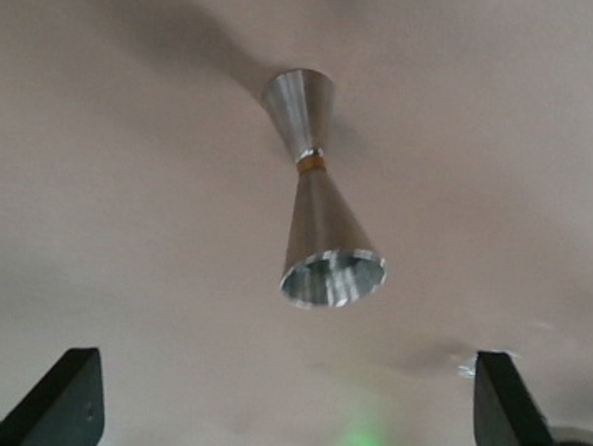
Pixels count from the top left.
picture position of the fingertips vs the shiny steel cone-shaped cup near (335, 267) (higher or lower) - Lower.
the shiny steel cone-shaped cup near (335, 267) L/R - Right.
